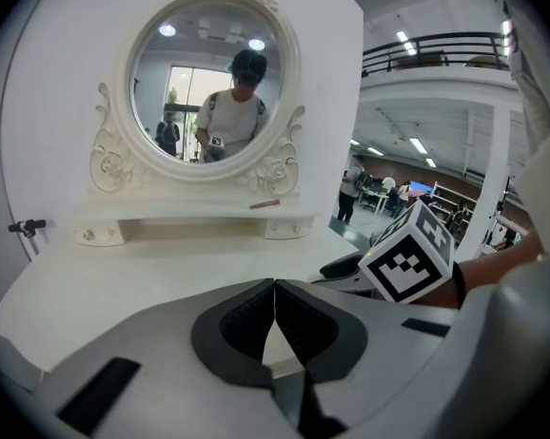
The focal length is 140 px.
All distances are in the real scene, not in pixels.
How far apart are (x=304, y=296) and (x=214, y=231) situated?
0.388 m

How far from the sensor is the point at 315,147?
19.67 inches

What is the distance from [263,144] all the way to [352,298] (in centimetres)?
42.8

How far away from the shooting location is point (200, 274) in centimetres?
27.2

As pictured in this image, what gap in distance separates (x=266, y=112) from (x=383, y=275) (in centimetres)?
49.0

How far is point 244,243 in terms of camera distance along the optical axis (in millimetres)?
393

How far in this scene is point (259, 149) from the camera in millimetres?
396

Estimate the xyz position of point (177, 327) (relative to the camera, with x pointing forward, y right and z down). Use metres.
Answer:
(0.044, -0.039, 0.044)

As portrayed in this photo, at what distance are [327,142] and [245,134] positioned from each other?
34.1cm

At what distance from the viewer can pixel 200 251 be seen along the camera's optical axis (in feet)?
1.083

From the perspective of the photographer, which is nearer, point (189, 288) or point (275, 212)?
point (189, 288)

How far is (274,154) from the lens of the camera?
1.408ft

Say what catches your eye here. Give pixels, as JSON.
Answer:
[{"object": "mirror", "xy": [208, 101]}]

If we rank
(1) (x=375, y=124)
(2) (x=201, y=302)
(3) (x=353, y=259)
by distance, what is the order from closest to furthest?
(2) (x=201, y=302), (3) (x=353, y=259), (1) (x=375, y=124)

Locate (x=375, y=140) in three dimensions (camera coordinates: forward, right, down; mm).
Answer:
(3786, 3338, -2568)

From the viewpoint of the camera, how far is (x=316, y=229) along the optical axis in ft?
1.776

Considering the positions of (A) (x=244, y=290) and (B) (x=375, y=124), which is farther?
(B) (x=375, y=124)

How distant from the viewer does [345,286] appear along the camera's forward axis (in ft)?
0.559
